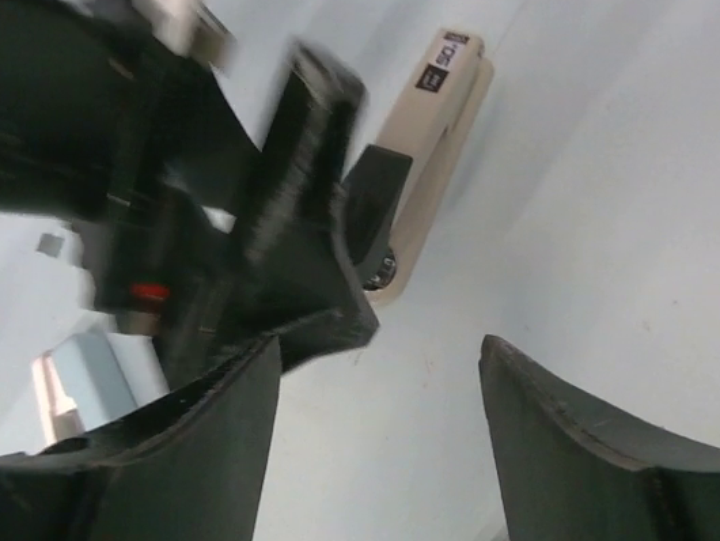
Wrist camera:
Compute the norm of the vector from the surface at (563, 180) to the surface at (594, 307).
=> My estimate is 2.7 in.
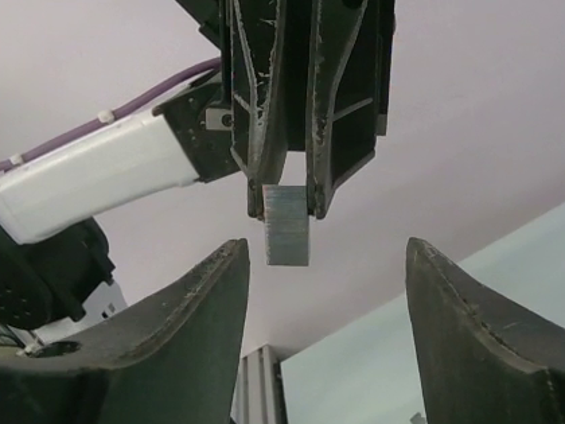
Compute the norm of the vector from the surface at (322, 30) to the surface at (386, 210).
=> My estimate is 26.0 in.
